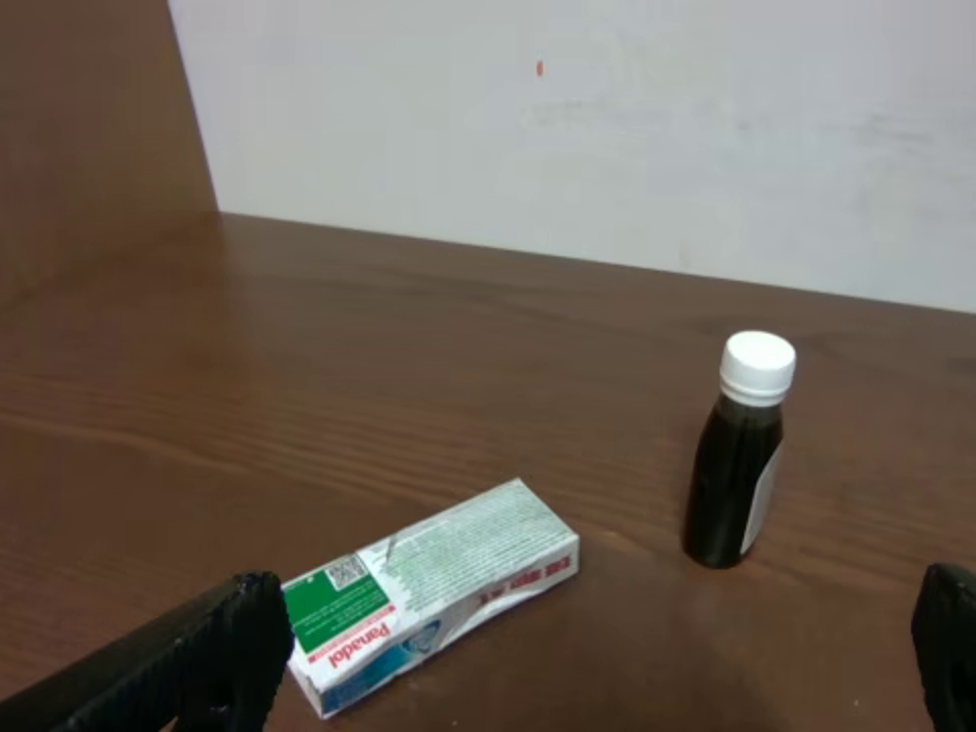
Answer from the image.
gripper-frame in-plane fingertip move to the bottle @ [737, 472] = Right by 2.6 inches; down by 3.8 inches
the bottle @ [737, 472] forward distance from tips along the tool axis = 6.7 inches
